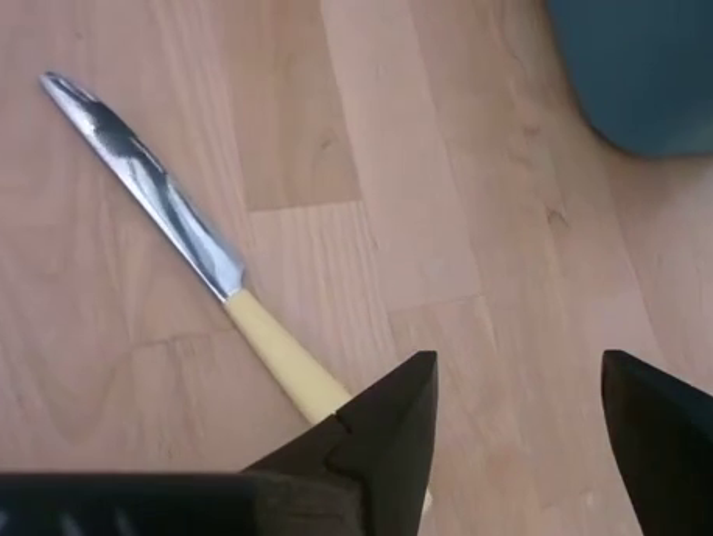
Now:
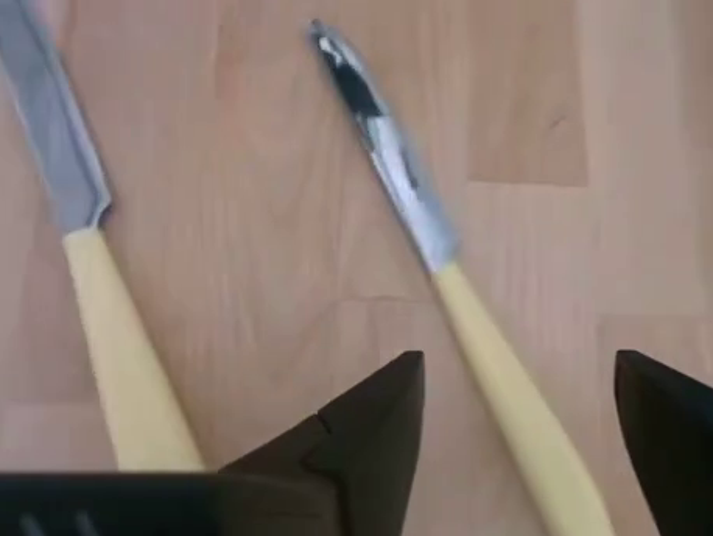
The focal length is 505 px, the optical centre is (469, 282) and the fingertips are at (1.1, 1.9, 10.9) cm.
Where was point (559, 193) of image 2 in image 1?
[337, 209]
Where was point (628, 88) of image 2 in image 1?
[386, 105]
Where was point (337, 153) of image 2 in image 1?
[103, 206]
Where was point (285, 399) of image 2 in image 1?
[93, 452]
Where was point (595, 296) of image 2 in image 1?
[383, 293]
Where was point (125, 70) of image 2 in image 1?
out of view
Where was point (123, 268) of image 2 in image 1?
out of view
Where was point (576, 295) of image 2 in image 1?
[366, 295]
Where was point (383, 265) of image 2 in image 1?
[175, 305]
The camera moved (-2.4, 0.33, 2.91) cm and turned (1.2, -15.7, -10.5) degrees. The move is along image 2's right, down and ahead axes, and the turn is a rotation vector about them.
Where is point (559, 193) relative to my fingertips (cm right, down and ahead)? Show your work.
In image 1: (337, 209)
Lens distortion: small
With the camera's turn undone = (337, 209) rotated by (-1.2, 15.7, 10.5) degrees = (492, 212)
Disparity in x = 492 − 559 = -67 px
Pixels from centre = 492 − 469 = 23 px
Depth = (focal length × move right − pixels from centre × move ahead) / disparity = (505 × (-2.4) − 23 × 2.91) / (-67) = (-1212 − 66.93) / (-67) = -1278.93 / (-67) = 19.1 cm
Right of the camera = (x − centre x) × depth / focal length = (559 − 469) × 19.1 / 505 = 3.4 cm
Down from the camera = (y − centre y) × depth / focal length = (193 − 282) × 19.1 / 505 = -3.4 cm
From the fingertips = (right, down, depth) − fingertips = (3.4, -3.4, 19.1) − (1.1, 1.9, 10.9) = (2.3, -5.3, 8.2) cm
Between the fingers? no
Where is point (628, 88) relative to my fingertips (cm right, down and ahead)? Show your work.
In image 1: (386, 105)
Lens distortion: small
With the camera's turn undone = (386, 105) rotated by (-1.2, 15.7, 10.5) degrees = (557, 117)
Disparity in x = 557 − 628 = -71 px
Pixels from centre = 557 − 469 = 88 px
Depth = (focal length × move right − pixels from centre × move ahead) / disparity = (505 × (-2.4) − 88 × 2.91) / (-71) = (-1212 − 256.08) / (-71) = -1468.08 / (-71) = 20.7 cm
Right of the camera = (x − centre x) × depth / focal length = (628 − 469) × 20.7 / 505 = 6.5 cm
Down from the camera = (y − centre y) × depth / focal length = (88 − 282) × 20.7 / 505 = -8.0 cm
From the fingertips = (right, down, depth) − fingertips = (6.5, -8.0, 20.7) − (1.1, 1.9, 10.9) = (5.4, -9.9, 9.8) cm
Between the fingers? no
